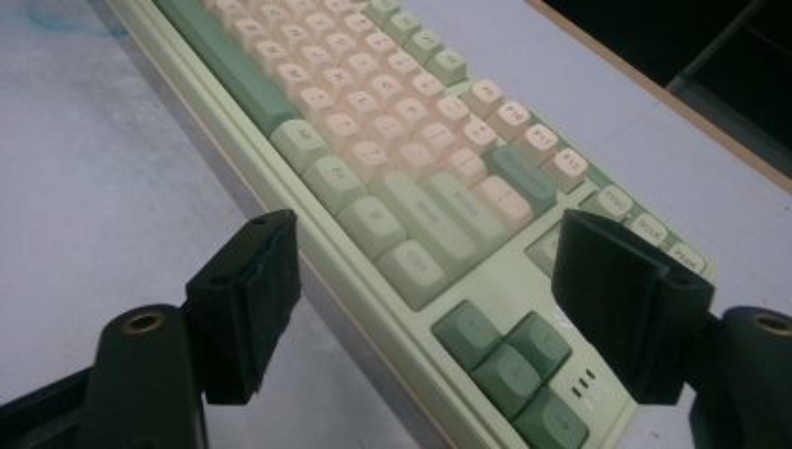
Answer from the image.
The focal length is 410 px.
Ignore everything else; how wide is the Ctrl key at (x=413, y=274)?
0.022 m
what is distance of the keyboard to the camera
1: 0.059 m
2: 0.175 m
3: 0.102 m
2
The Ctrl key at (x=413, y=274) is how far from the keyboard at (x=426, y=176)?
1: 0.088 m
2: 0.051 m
2
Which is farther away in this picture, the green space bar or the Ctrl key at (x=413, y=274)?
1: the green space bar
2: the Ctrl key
1
